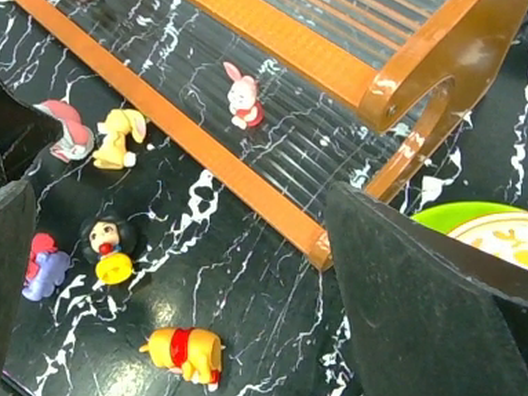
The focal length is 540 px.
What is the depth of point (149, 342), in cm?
34.5
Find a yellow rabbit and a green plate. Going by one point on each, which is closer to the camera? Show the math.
Yellow rabbit: pixel (122, 123), depth ≈ 42.9 cm
Green plate: pixel (444, 217), depth ≈ 33.9 cm
Compare the depths: 33.9 < 42.9
Answer: green plate
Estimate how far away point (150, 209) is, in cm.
41.1
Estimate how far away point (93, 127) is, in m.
0.460
